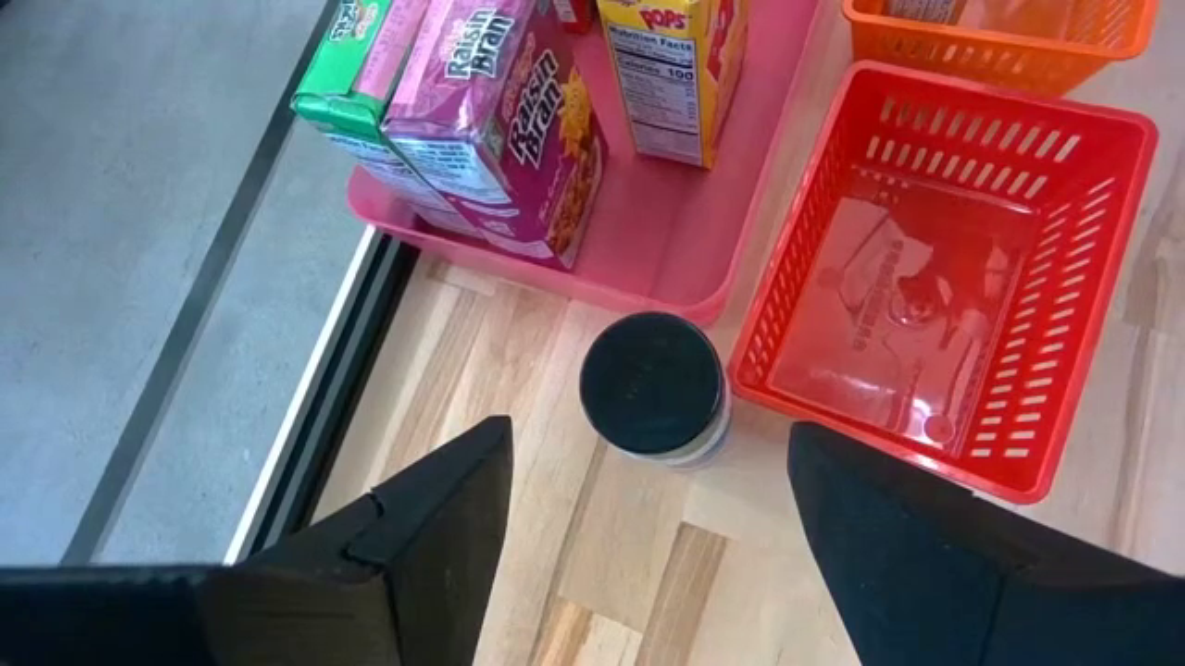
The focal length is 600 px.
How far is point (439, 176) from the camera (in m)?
0.238
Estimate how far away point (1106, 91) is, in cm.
28.0
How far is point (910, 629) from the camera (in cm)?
7.3
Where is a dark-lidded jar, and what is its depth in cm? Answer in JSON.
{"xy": [652, 385], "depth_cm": 18.2}
